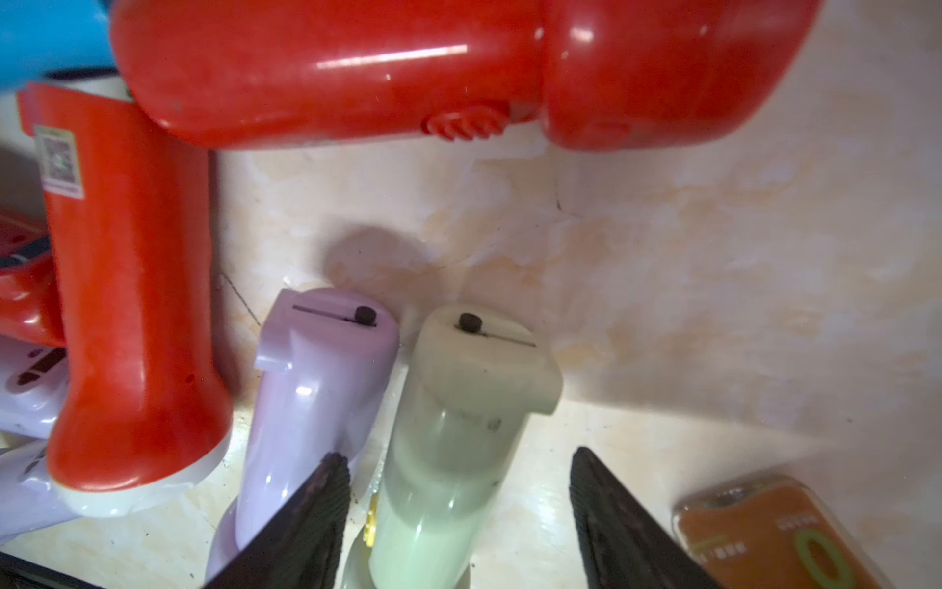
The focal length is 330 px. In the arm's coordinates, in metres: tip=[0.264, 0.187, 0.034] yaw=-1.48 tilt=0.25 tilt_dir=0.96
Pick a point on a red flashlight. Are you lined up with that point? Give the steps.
Red flashlight: pixel (356, 76)
Spot straight below the gripper: (461, 471)
Gap right in the image ≈ -0.018 m
Gap up in the image ≈ 0.093 m
Image right, in the arm's axes = (cos(yaw), sin(yaw)) = (cos(-1.48), sin(-1.48)) = (0.091, -0.996)
Image up, in the arm's axes = (-sin(yaw), cos(yaw)) = (0.996, 0.091)
Move = gap right · image right + gap up · image up = -0.018 · (0.091, -0.996) + 0.093 · (0.996, 0.091) = (0.091, 0.026) m
Goal = tip + move = (0.264, 0.187) + (0.091, 0.026) = (0.355, 0.213) m
Length of the move = √(0.091² + 0.026²) = 0.095 m
Lined up (within 0.02 m)? 0.095 ≥ 0.02, so no
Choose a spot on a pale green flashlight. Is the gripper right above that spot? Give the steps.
Pale green flashlight: pixel (459, 403)
Spot straight below the gripper: (461, 471)
Gap right in the image ≈ 0.000 m
Gap up in the image ≈ 0.027 m
Image right, in the arm's axes = (cos(yaw), sin(yaw)) = (cos(-1.48), sin(-1.48)) = (0.091, -0.996)
Image up, in the arm's axes = (-sin(yaw), cos(yaw)) = (0.996, 0.091)
Move = gap right · image right + gap up · image up = 0.000 · (0.091, -0.996) + 0.027 · (0.996, 0.091) = (0.027, 0.002) m
Goal = tip + move = (0.264, 0.187) + (0.027, 0.002) = (0.291, 0.189) m
Length of the move = √(0.027² + 0.002²) = 0.027 m
Lined up (within 0.02 m)? 0.027 ≥ 0.02, so no
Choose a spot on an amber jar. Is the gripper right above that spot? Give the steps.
Amber jar: pixel (785, 535)
Spot straight below the gripper: (461, 471)
Gap right in the image ≈ 0.091 m
Gap up in the image ≈ -0.013 m
Image right, in the arm's axes = (cos(yaw), sin(yaw)) = (cos(-1.48), sin(-1.48)) = (0.091, -0.996)
Image up, in the arm's axes = (-sin(yaw), cos(yaw)) = (0.996, 0.091)
Move = gap right · image right + gap up · image up = 0.091 · (0.091, -0.996) + (-0.013) · (0.996, 0.091) = (-0.005, -0.092) m
Goal = tip + move = (0.264, 0.187) + (-0.005, -0.092) = (0.259, 0.095) m
Length of the move = √((-0.005)² + (-0.092)²) = 0.092 m
Lined up (within 0.02 m)? 0.092 ≥ 0.02, so no
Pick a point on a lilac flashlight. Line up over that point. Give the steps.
Lilac flashlight: pixel (316, 377)
Spot straight below the gripper: (461, 471)
Gap right in the image ≈ -0.037 m
Gap up in the image ≈ 0.030 m
Image right, in the arm's axes = (cos(yaw), sin(yaw)) = (cos(-1.48), sin(-1.48)) = (0.091, -0.996)
Image up, in the arm's axes = (-sin(yaw), cos(yaw)) = (0.996, 0.091)
Move = gap right · image right + gap up · image up = -0.037 · (0.091, -0.996) + 0.030 · (0.996, 0.091) = (0.027, 0.040) m
Goal = tip + move = (0.264, 0.187) + (0.027, 0.040) = (0.291, 0.227) m
Length of the move = √(0.027² + 0.040²) = 0.048 m
Lined up before moving (within 0.02 m)? 0.048 ≥ 0.02, so no
